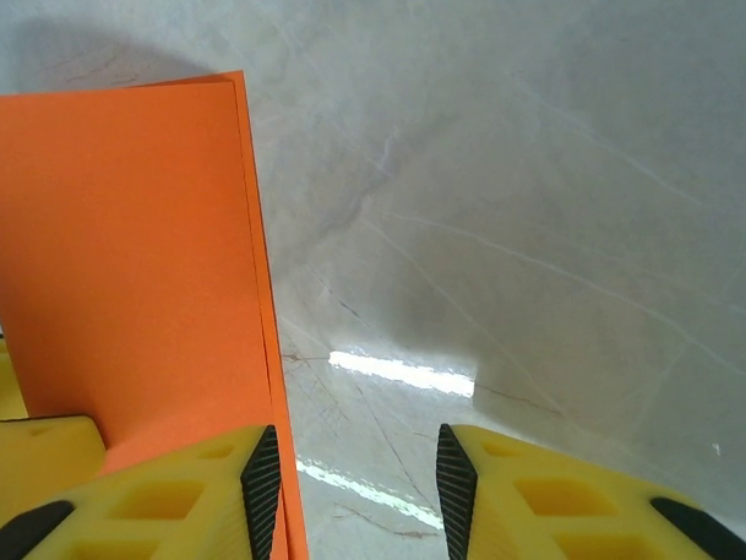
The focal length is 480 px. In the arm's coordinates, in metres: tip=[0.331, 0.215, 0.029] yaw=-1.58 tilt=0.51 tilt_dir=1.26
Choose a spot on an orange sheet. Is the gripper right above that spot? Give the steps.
Orange sheet: at (112, 201)
Going straight down, the gripper lands at: (398, 397)
Gap right in the picture ~ -0.074 m
Gap up in the picture ~ 0.041 m
Picture right, in the arm's axes = (cos(yaw), sin(yaw)) = (cos(-1.58), sin(-1.58)) = (-0.009, -1.000)
Picture up, in the arm's axes = (-sin(yaw), cos(yaw)) = (1.000, -0.009)
Move = gap right * picture right + gap up * picture up = -0.074 * (-0.009, -1.000) + 0.041 * (1.000, -0.009) = (0.042, 0.074) m
New position = tip + move = (0.331, 0.215) + (0.042, 0.074) = (0.373, 0.289) m
Distance to move = sqrt(0.042**2 + 0.074**2) = 0.085 m
Lined up (within 0.02 m)? 0.085 >= 0.02, so no
